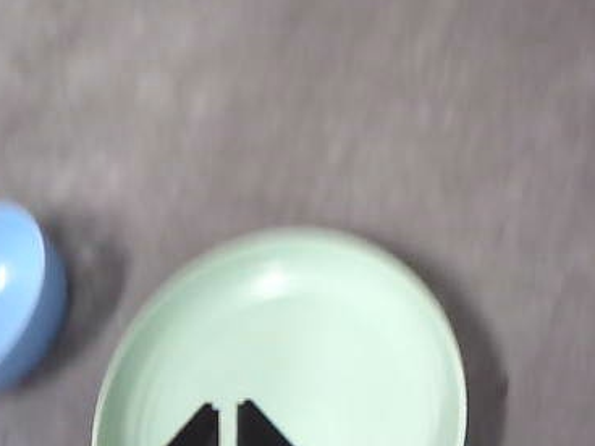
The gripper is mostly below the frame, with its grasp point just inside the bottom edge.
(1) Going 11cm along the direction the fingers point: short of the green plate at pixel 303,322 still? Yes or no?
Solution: Yes.
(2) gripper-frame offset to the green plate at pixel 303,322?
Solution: Right 4.3cm / down 11.0cm / forward 25.6cm.
